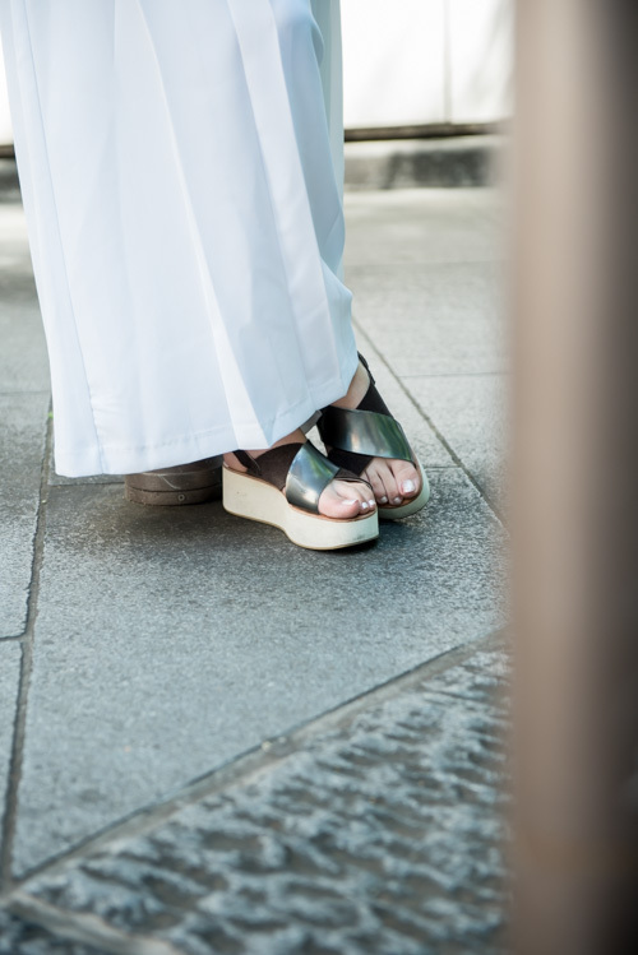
How wide is the platform sandal seen at (x=370, y=443) where the fingers would close on it? 0.3 ft
